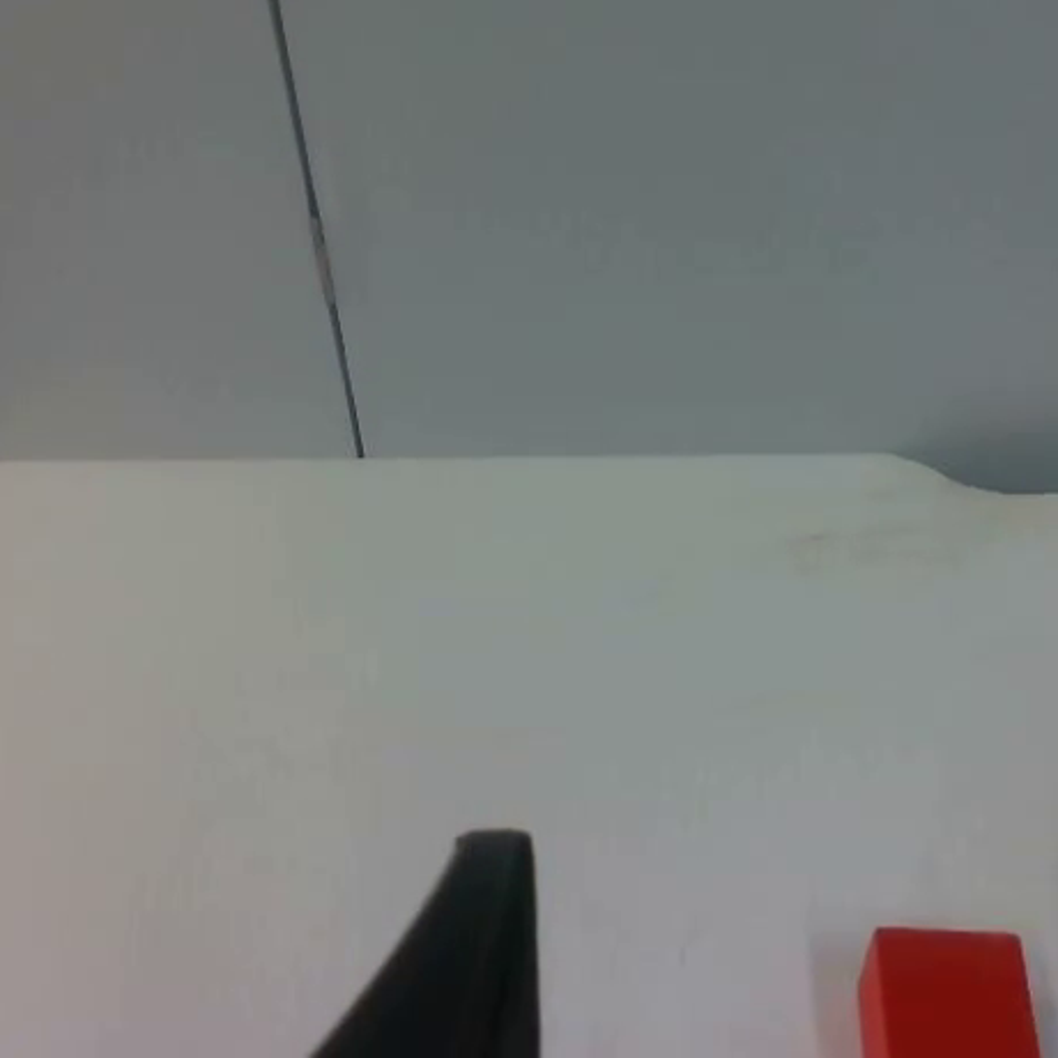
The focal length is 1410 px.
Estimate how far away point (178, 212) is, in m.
0.602
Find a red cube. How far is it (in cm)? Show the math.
Pixel: (941, 994)
Edge pixels: (859, 993), (1029, 993)
Apparent span = 1029 - 859 = 170 px
Real span ≈ 5.8 cm
Depth = focal length · real span / apparent span = 1410 · 5.8 / 170 = 48.1 cm
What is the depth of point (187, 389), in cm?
68.1
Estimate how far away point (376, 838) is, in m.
0.569
